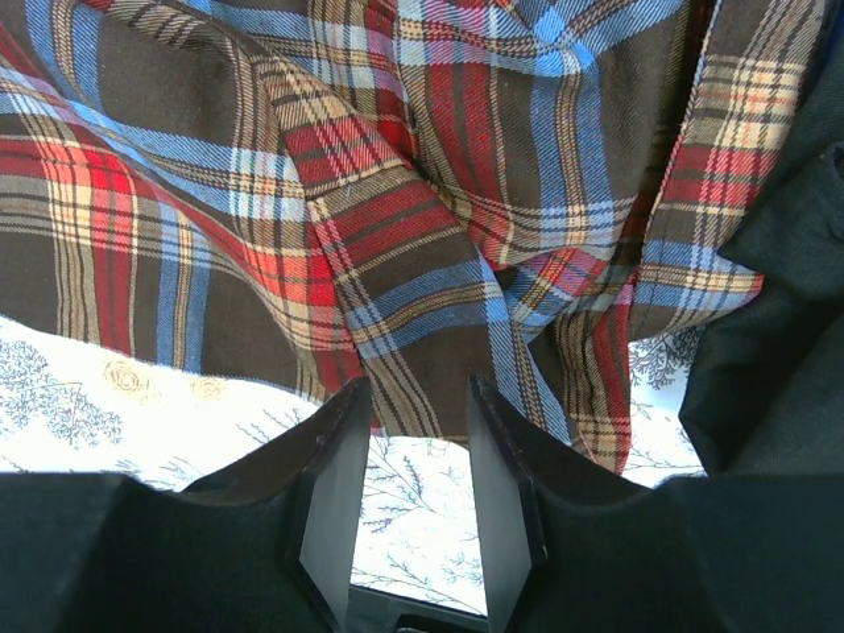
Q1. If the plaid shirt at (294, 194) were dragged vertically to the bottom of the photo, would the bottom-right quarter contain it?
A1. no

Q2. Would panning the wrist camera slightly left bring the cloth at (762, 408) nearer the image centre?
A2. no

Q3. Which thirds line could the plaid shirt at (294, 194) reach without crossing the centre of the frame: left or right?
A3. left

